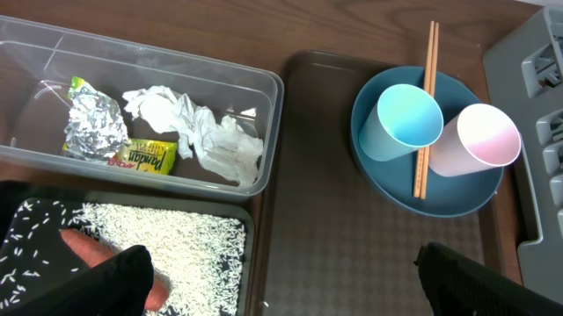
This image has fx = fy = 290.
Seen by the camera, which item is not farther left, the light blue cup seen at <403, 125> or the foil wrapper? The light blue cup
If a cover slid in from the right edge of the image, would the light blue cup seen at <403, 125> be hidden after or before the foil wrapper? Before
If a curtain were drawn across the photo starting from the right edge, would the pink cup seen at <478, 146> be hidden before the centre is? Yes
